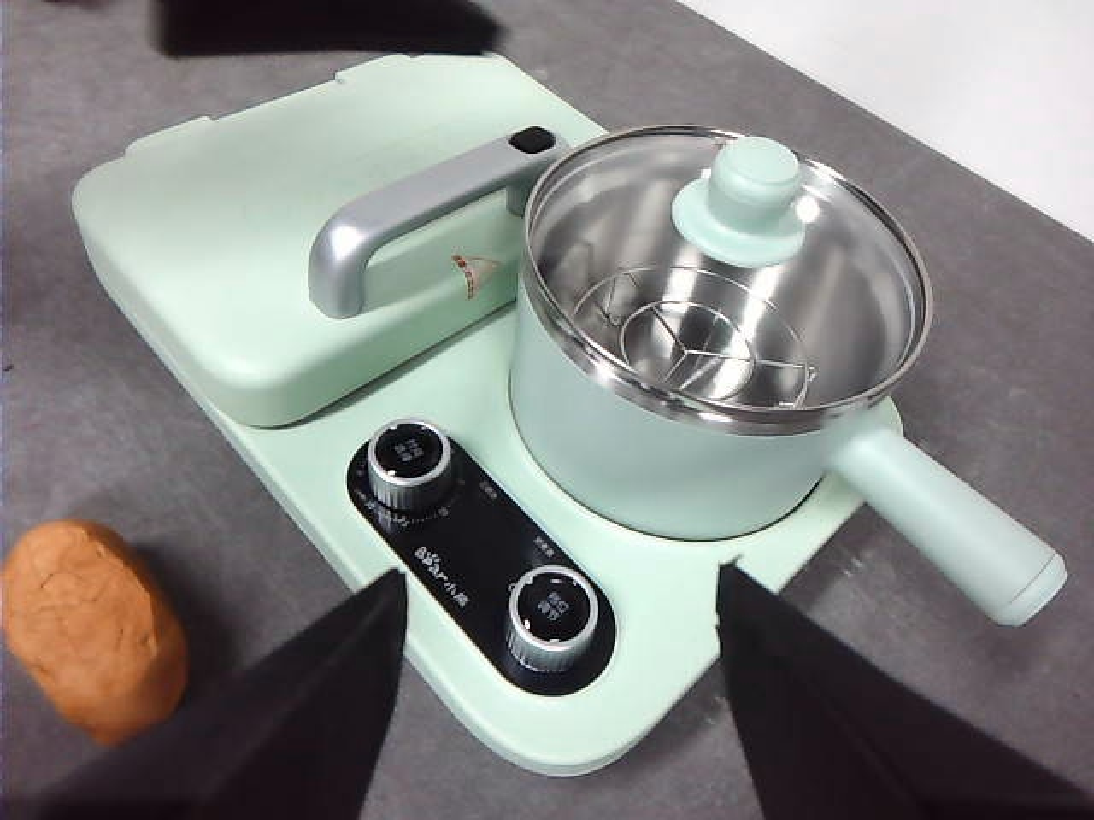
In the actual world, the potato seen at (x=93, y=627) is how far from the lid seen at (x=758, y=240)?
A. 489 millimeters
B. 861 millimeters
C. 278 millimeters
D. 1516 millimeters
C
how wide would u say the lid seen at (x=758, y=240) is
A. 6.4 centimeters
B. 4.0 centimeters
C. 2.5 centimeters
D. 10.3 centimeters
D
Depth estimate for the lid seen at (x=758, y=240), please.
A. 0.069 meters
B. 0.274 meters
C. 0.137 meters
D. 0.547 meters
B
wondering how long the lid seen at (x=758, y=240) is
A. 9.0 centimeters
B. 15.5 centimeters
B
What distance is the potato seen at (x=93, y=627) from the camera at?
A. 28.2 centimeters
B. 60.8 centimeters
A
